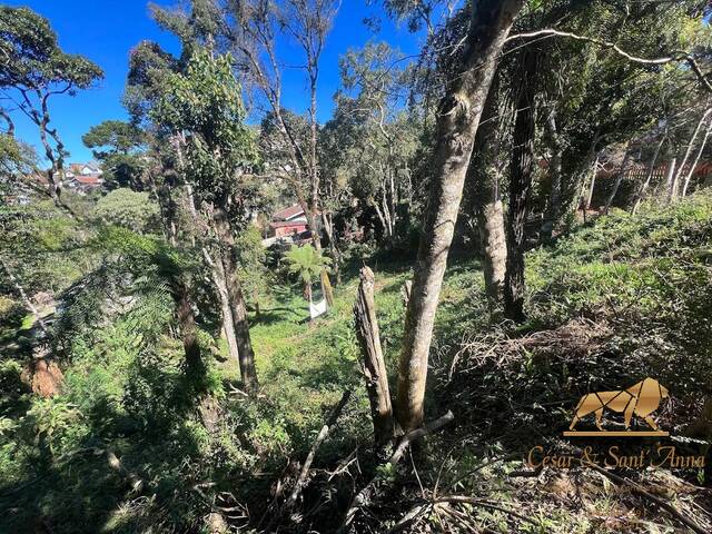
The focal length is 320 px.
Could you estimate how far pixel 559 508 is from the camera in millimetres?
1911

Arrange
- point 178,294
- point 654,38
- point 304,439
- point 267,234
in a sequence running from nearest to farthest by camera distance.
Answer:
point 304,439, point 178,294, point 654,38, point 267,234

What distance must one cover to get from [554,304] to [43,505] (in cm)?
577

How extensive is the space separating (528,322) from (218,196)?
689 centimetres

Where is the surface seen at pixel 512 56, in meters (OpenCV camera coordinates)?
(1.54, -2.08, 3.14)

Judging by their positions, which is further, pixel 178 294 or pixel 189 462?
pixel 178 294

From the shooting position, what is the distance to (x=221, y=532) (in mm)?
2371

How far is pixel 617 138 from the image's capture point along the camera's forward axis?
1077cm

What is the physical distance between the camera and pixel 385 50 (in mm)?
15922

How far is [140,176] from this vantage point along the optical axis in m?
27.6

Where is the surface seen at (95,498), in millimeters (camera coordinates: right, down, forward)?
(-2589, 2302, 3160)

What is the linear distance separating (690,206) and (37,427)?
1329 cm

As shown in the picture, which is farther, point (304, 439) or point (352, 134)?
point (352, 134)

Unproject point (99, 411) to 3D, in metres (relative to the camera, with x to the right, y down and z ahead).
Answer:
(-4.13, 2.32, 5.12)

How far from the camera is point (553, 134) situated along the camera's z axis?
7160 mm

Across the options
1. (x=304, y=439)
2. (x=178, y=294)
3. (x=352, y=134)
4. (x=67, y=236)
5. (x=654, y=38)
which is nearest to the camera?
(x=304, y=439)

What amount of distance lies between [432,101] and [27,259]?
625cm

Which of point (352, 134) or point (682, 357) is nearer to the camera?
point (682, 357)

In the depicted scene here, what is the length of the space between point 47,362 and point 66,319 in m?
5.83

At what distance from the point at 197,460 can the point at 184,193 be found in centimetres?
1305

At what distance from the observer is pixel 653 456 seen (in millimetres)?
2164

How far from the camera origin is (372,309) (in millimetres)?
2467

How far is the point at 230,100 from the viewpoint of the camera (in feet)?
23.0
